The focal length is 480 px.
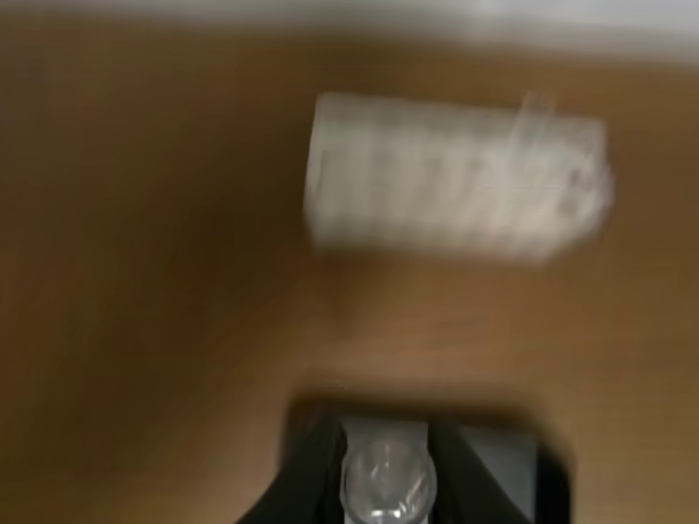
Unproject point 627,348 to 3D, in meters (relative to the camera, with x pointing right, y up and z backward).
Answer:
(0.215, -0.066, -0.351)

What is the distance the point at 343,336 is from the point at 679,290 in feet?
0.885

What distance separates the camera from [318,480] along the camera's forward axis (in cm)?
6.9

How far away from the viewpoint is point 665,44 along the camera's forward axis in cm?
40.3

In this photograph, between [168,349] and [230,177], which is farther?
[230,177]

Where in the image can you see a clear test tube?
(389, 471)

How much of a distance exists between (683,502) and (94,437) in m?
0.420

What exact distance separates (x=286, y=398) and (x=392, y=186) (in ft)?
0.556

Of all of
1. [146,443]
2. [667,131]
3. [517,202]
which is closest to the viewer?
[517,202]

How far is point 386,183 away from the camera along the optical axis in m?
0.288

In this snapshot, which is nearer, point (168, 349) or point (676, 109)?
point (168, 349)

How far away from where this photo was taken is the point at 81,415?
13.48 inches

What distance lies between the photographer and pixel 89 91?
0.398 meters

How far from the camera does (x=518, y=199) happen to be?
28.6 centimetres

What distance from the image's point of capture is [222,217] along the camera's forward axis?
0.375 meters

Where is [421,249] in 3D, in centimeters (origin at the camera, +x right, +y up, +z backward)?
(5.7, 1.0, -36.9)

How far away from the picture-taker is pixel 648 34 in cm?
39.4

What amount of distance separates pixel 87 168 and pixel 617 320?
0.429 meters
